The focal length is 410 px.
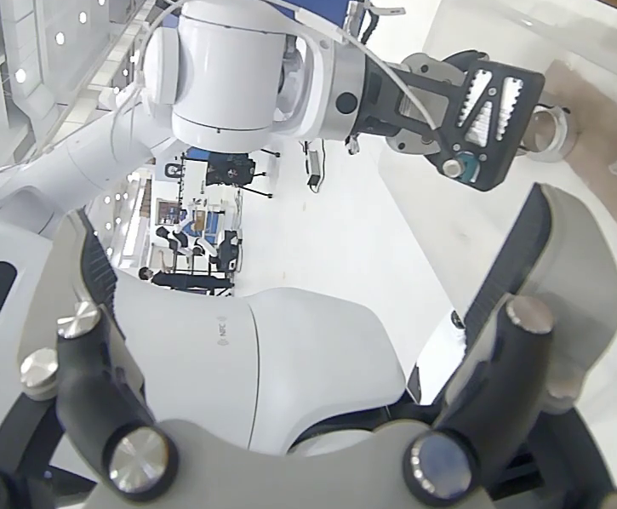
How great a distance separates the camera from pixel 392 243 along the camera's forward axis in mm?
1872

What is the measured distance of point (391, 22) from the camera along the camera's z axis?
0.595 m

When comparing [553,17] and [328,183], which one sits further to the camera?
[328,183]

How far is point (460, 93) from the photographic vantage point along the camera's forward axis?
0.218 m

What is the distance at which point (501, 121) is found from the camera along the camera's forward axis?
20.8cm

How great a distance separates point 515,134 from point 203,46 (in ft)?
0.629

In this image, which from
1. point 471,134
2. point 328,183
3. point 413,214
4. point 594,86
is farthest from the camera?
point 328,183

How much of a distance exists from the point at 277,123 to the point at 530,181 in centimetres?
24.0

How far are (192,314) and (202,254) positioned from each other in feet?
11.084

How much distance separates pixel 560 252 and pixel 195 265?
3.950m

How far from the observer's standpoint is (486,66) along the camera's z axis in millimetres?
205

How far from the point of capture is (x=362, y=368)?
515 mm

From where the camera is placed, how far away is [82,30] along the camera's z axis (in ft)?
18.936

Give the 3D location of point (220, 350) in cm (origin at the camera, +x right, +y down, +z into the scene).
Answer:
(-9.2, 10.4, 47.3)

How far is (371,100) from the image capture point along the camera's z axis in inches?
10.39

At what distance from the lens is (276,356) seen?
488 millimetres

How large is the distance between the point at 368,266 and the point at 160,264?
2.700 metres

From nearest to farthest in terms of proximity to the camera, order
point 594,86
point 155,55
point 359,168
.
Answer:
1. point 155,55
2. point 594,86
3. point 359,168

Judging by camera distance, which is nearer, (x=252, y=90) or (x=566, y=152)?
(x=252, y=90)

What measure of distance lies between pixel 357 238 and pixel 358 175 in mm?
337

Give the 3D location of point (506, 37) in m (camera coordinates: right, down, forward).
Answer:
(0.206, -0.219, 0.388)

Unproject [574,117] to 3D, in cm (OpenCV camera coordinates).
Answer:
(22.4, -11.4, 33.1)

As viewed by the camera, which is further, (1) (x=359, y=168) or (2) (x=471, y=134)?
(1) (x=359, y=168)
